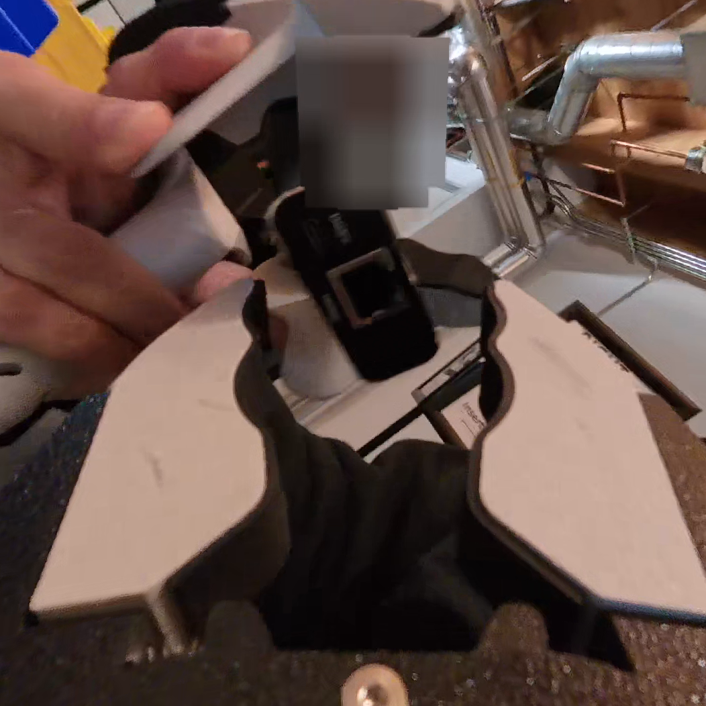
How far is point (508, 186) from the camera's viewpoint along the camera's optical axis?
13.210ft

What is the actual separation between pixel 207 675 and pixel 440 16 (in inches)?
4.28

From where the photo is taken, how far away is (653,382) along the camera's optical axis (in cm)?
75.8

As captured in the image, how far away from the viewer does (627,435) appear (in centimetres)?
8.1

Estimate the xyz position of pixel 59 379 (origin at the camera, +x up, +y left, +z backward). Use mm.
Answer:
(-7, 81, -155)

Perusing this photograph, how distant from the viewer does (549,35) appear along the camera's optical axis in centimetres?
384.4

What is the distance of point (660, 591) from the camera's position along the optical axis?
0.061m

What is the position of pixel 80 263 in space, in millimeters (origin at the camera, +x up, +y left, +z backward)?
(24, 70, -142)

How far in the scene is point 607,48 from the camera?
255.6 centimetres

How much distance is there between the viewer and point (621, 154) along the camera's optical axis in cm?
335.9

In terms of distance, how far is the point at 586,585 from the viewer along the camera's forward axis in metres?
0.062

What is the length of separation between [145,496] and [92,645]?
0.74 inches

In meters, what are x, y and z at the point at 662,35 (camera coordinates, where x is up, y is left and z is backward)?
(1.463, -1.422, -2.342)

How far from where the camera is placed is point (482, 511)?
72mm
